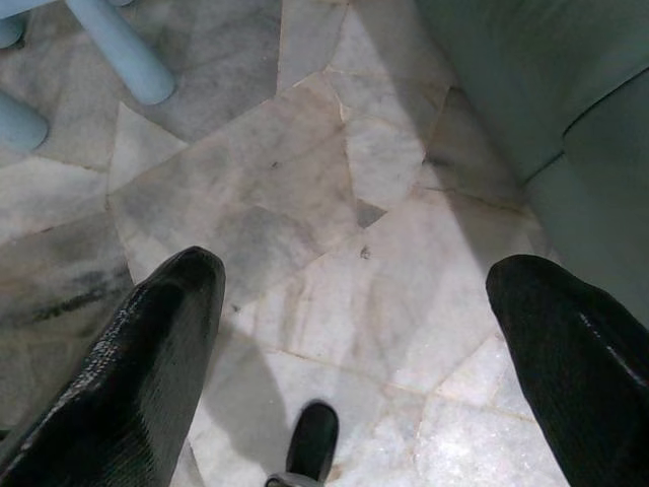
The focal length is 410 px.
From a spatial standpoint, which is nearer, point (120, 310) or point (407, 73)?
point (120, 310)

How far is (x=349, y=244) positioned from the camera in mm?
732

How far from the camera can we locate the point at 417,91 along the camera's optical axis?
2.650 feet

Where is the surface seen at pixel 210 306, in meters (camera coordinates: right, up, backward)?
(-0.026, -0.015, -0.091)

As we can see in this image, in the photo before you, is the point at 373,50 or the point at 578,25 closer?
the point at 578,25

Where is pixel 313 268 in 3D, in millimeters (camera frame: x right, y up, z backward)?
(-22, -47, -723)

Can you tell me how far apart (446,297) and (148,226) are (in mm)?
550

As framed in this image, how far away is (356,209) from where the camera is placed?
748 millimetres

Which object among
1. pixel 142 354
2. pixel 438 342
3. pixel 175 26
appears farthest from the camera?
pixel 175 26

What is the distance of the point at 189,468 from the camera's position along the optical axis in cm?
65.2

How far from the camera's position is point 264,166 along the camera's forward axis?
0.78m

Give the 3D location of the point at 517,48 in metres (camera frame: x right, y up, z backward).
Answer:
(0.215, 0.217, -0.460)

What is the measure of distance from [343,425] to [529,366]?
636mm

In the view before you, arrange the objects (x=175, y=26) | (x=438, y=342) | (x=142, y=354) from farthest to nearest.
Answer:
(x=175, y=26), (x=438, y=342), (x=142, y=354)

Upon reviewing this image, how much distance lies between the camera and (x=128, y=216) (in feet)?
2.50

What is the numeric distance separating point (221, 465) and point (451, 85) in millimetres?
799

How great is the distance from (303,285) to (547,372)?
64.5 centimetres

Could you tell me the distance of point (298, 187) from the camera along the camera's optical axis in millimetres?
762

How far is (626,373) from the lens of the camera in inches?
2.39

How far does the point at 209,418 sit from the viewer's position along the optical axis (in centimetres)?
66.9

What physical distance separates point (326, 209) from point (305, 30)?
0.39m

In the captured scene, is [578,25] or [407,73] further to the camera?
[407,73]

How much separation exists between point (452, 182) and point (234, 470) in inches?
24.19
